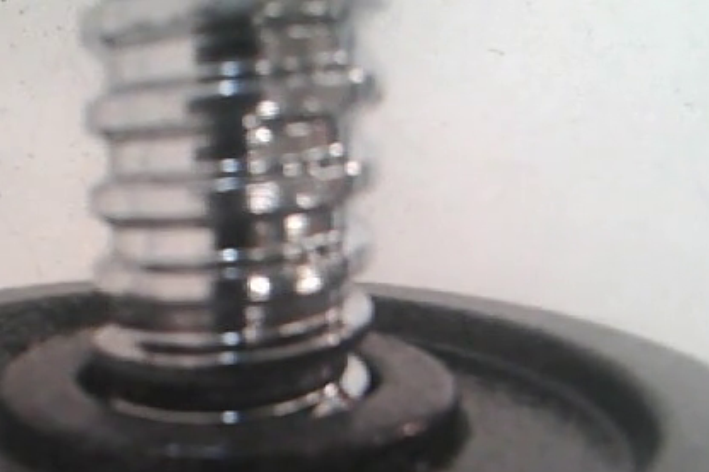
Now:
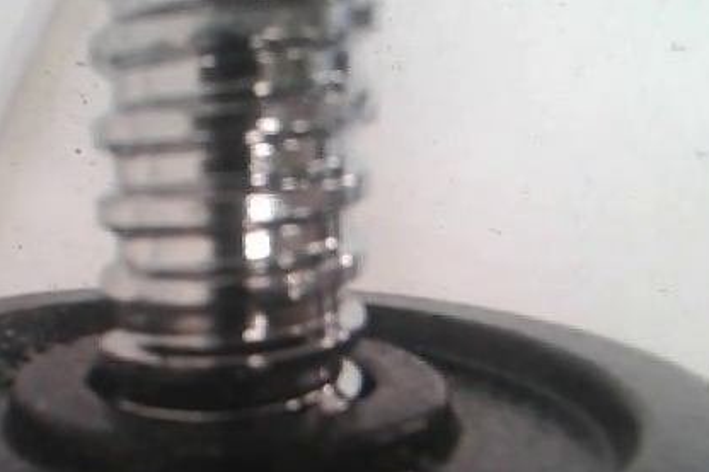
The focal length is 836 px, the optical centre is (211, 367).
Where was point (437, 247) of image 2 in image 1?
[435, 79]
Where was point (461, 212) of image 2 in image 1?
[460, 34]
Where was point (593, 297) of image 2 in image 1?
[617, 121]
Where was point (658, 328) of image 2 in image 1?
[692, 150]
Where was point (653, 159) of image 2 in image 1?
out of view
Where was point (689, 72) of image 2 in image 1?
out of view
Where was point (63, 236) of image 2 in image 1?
out of view
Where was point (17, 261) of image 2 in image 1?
out of view
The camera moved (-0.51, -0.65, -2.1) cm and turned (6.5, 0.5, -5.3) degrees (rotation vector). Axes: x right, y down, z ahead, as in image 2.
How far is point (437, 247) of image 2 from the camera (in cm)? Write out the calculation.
In image 1: (435, 79)
Lens distortion: small
Corrected for the turn = (435, 79) rotated by (-6.5, -0.5, 5.3) degrees = (441, 203)
Disparity in y = 203 − 247 = -44 px
Pixels from centre = 203 − 367 = -164 px
Depth = (focal length × move down − pixels from centre × move ahead) ÷ disparity = (836 × (-0.65) − (-164) × (-2.1)) ÷ (-44) = (-543.4 − 344.4) ÷ (-44) = -887.8 ÷ (-44) = 20.2 cm
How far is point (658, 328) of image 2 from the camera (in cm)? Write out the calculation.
In image 1: (692, 150)
Lens distortion: too large to triangulate
Depth ≈ 21.6 cm
